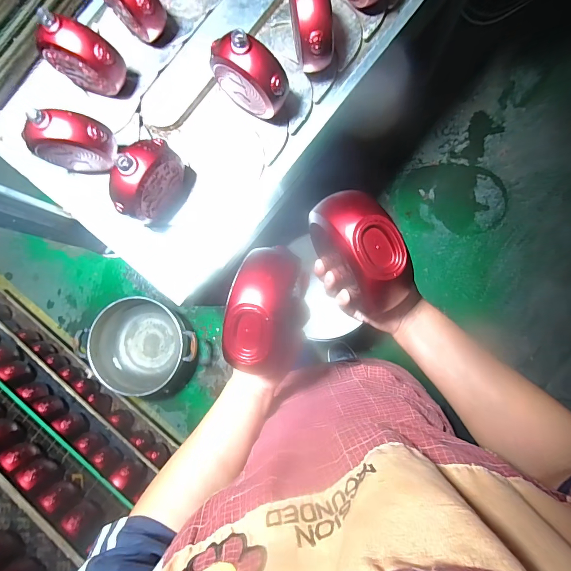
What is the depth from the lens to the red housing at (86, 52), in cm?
59.3
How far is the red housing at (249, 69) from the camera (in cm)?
57.4
